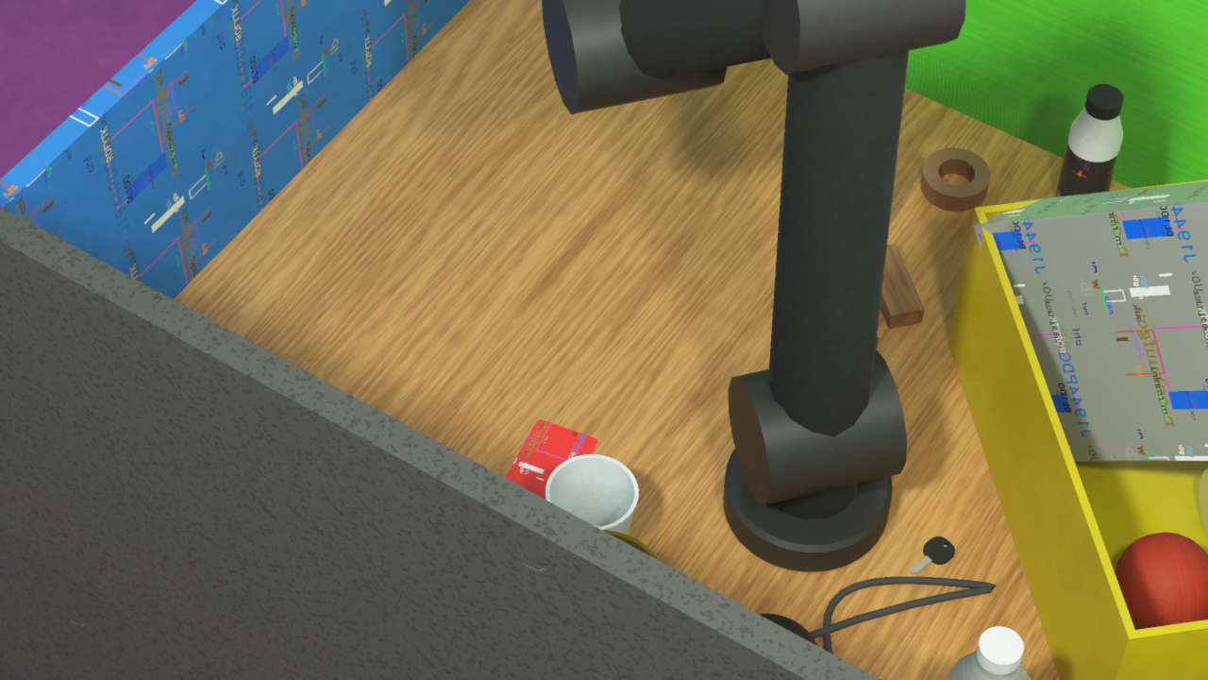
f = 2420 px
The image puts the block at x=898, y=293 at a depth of 2.03 m.
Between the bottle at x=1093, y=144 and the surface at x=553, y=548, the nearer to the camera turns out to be the surface at x=553, y=548.
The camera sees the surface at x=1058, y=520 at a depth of 1.77 m.
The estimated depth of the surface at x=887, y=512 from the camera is 1.88 m.
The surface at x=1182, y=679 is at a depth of 1.70 m.
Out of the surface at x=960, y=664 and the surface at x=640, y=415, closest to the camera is the surface at x=960, y=664.
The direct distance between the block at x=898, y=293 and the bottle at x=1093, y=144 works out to 0.21 m.
